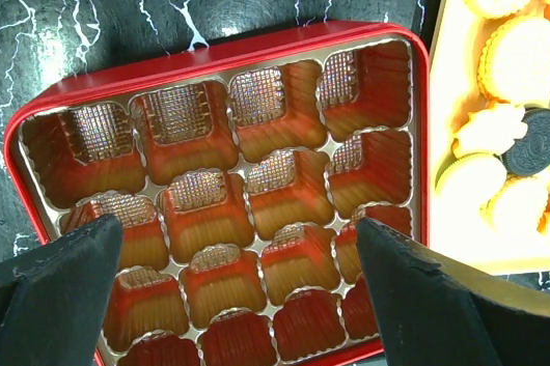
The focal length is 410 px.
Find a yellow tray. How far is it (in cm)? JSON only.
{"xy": [467, 241], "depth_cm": 29.6}
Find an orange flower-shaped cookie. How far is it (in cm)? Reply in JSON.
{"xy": [492, 129], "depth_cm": 24.5}
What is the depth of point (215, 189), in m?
0.237
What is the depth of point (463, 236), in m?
0.293
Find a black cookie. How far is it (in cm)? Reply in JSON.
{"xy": [531, 152], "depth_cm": 26.5}
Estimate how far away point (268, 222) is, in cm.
21.8
